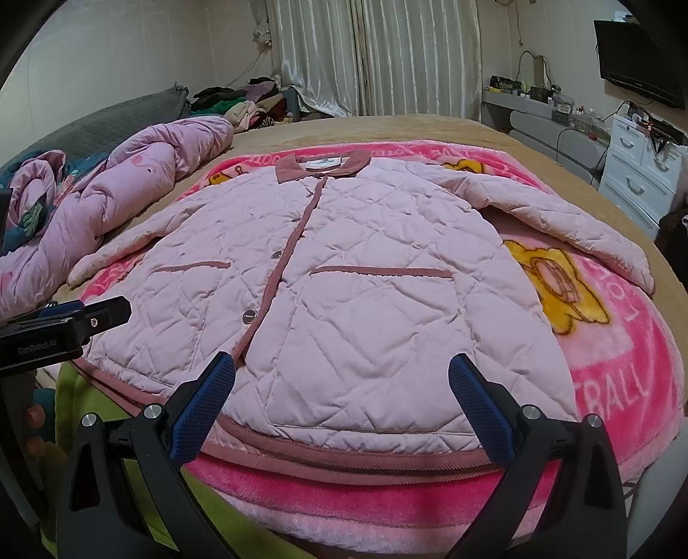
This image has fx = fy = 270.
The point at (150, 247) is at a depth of 46.9 cm.
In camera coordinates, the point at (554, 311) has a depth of 22.5 cm.
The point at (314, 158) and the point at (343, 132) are 55.8 cm apart.
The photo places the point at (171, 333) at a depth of 21.5 cm.
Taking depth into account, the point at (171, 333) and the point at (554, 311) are 40.6 cm apart.
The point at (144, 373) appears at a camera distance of 18.2 cm.
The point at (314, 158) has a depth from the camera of 65.0 cm.
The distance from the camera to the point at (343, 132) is 107.1 cm.
